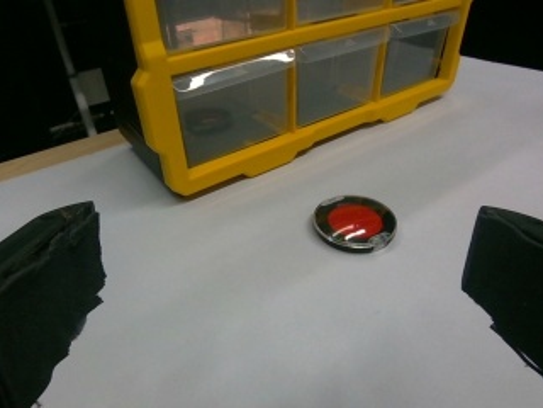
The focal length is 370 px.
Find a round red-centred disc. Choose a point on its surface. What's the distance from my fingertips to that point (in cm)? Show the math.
Where the fingertips would meet: pixel (279, 228), depth ≈ 11.4 cm
Round red-centred disc: pixel (353, 220), depth ≈ 28.0 cm
Forward = object depth - fingertip depth = 28.0 - 11.4 = 16.6 cm
Right of the fingertips ≈ 7.1 cm
Down from the fingertips ≈ 0.4 cm
Straight-line distance = √(forward² + right² + down²) = √(16.6² + 7.1² + 0.4²) = 18.1 cm
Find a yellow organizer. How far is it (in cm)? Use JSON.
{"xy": [267, 73], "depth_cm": 30.5}
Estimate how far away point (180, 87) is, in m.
0.272
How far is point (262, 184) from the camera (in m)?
0.343
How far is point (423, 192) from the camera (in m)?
0.316
